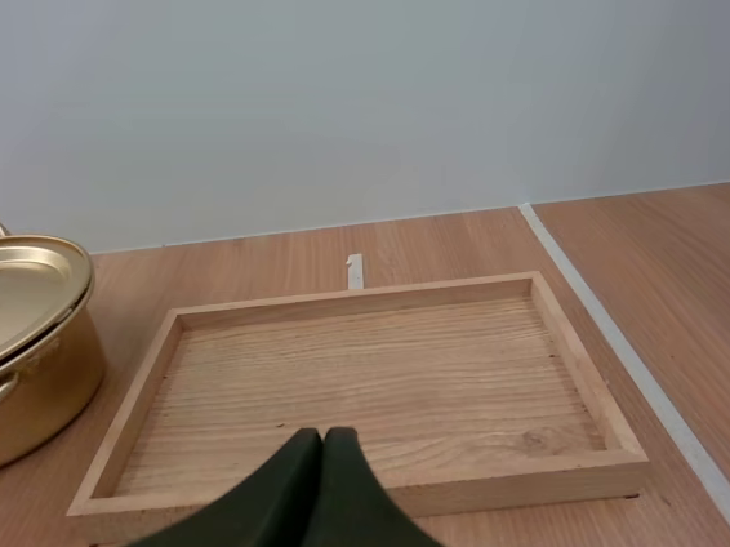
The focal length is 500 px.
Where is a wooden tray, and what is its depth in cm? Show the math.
Pixel: (473, 394)
Edges: (108, 431), (602, 381)
Span in the image = sqrt((602 - 108)**2 + (431 - 381)**2) = 497 px
True span ~ 26.0 cm
Distance = focal length * true span / span in the image = 500 * 26.0 / 497 = 26.2 cm
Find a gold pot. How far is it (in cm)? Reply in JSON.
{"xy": [35, 361], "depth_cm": 25.8}
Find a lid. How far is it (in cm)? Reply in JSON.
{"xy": [26, 283], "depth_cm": 30.5}
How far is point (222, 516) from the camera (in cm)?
7.1
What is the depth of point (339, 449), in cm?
10.5
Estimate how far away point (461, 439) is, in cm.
25.6
